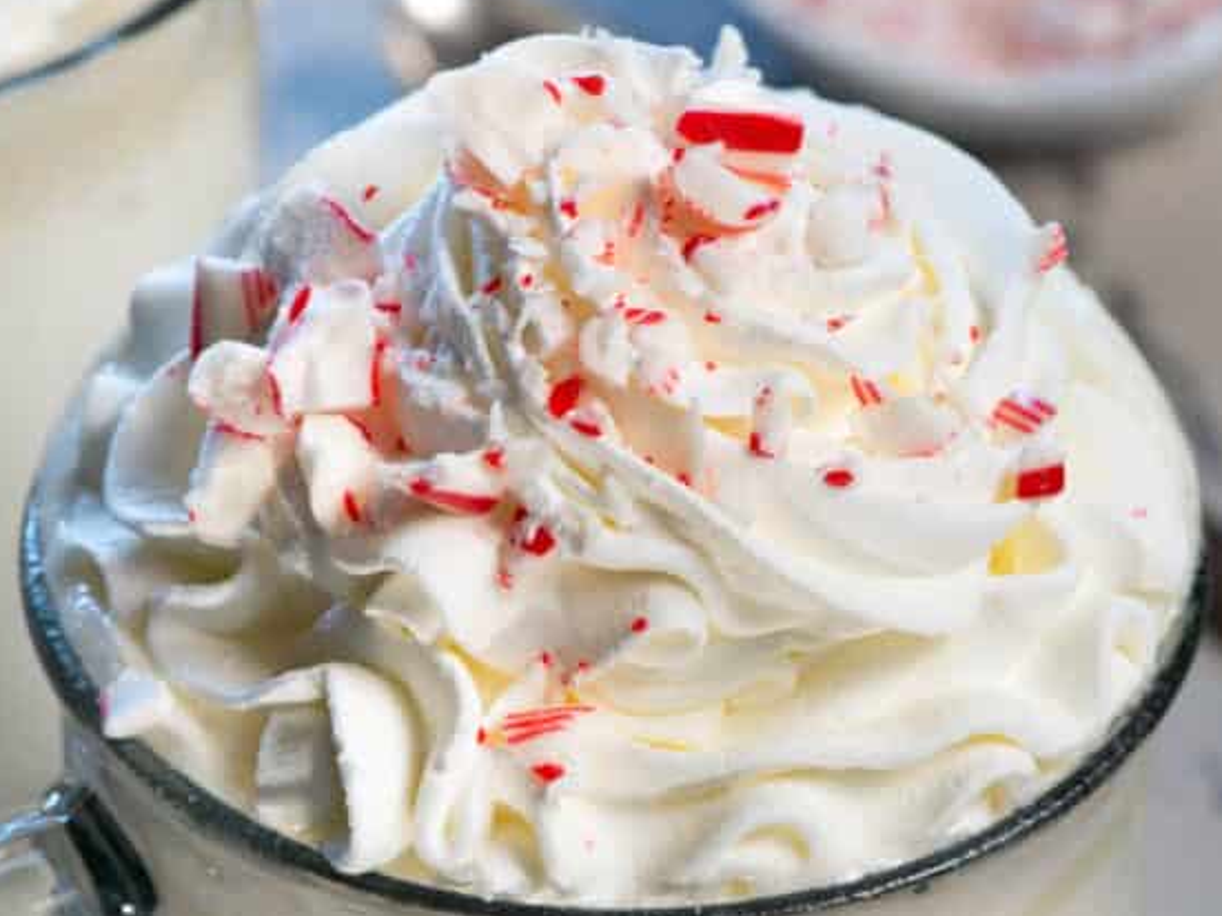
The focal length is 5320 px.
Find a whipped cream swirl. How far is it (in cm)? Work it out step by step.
Pixel: (624, 495)
Endpoints: (63, 513), (1192, 477)
Size in the image = √((1192 - 63)² + (513 - 477)²) = 1130 px
Physical size ≈ 7.9 cm
Distance from the camera = focal length × physical size / size in the image = 5320 × 7.9 / 1130 = 37.2 cm
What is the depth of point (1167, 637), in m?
0.382
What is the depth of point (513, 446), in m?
0.366
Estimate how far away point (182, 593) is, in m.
0.378
